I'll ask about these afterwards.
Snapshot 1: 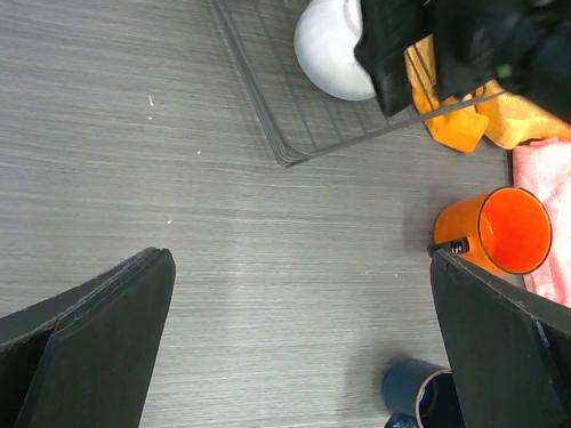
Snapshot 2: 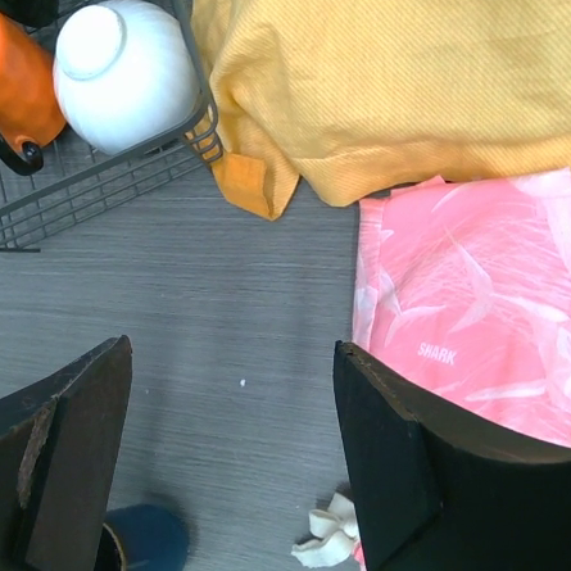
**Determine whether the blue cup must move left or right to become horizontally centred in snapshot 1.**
left

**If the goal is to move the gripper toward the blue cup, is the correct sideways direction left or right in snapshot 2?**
left

